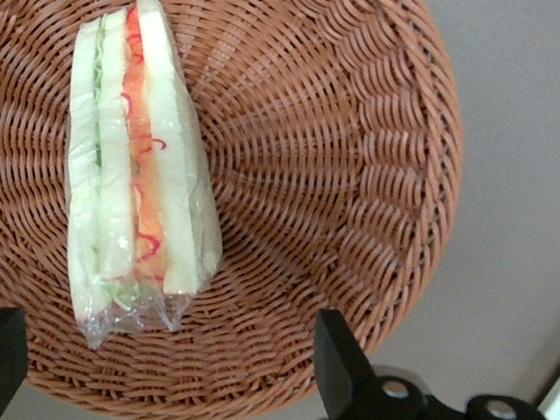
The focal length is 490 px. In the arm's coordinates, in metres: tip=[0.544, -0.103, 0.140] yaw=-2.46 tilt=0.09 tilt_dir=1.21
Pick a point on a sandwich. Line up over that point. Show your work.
Sandwich: pixel (139, 172)
Spot straight below the gripper: (179, 297)
Error right in the image ≈ -0.018 m
Error up in the image ≈ 0.041 m
Image right, in the arm's axes = (cos(yaw), sin(yaw)) = (cos(-2.46), sin(-2.46)) = (-0.777, -0.630)
Image up, in the arm's axes = (-sin(yaw), cos(yaw)) = (0.630, -0.777)
Move = error right × image right + error up × image up = -0.018 × (-0.777, -0.630) + 0.041 × (0.630, -0.777) = (0.040, -0.021) m
Target = tip + move = (0.544, -0.103) + (0.040, -0.021) = (0.584, -0.124) m
Distance to move = √(0.040² + (-0.021)²) = 0.045 m
Lined up already (within 0.02 m)? 0.045 ≥ 0.02, so no
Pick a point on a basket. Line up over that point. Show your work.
Basket: pixel (359, 101)
Spot straight below the gripper: (179, 297)
Error right in the image ≈ 0.086 m
Error up in the image ≈ 0.059 m
Image right, in the arm's axes = (cos(yaw), sin(yaw)) = (cos(-2.46), sin(-2.46)) = (-0.777, -0.630)
Image up, in the arm's axes = (-sin(yaw), cos(yaw)) = (0.630, -0.777)
Move = error right × image right + error up × image up = 0.086 × (-0.777, -0.630) + 0.059 × (0.630, -0.777) = (-0.030, -0.100) m
Target = tip + move = (0.544, -0.103) + (-0.030, -0.100) = (0.514, -0.203) m
Distance to move = √((-0.030)² + (-0.100)²) = 0.104 m
Lined up already (within 0.02 m)? 0.104 ≥ 0.02, so no
